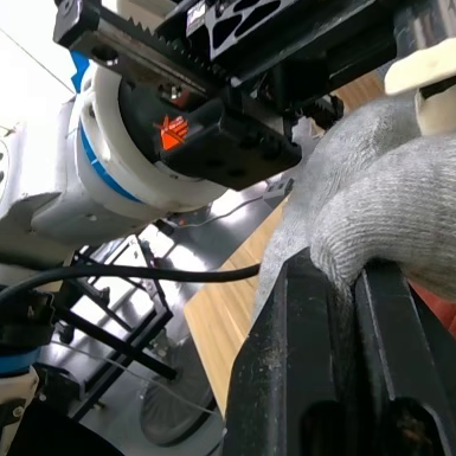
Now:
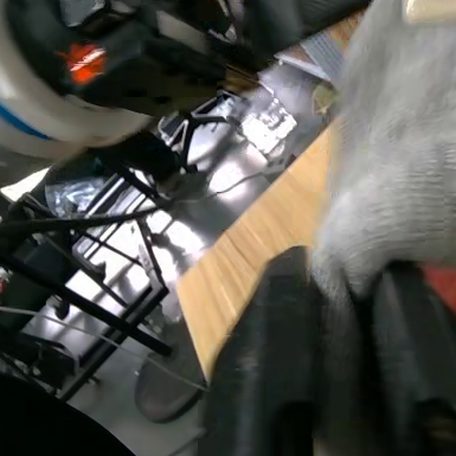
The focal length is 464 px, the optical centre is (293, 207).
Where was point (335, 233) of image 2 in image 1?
moved
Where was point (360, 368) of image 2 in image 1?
on the gripper
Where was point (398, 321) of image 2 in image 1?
on the gripper
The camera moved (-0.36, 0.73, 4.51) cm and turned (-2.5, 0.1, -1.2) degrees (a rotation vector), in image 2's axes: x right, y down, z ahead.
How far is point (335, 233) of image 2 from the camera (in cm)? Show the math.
In image 1: it moved, so can't triangulate
Depth: about 8.4 cm
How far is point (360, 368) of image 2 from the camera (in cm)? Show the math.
In image 1: it moves with the camera, so can't triangulate
Depth: about 7.5 cm
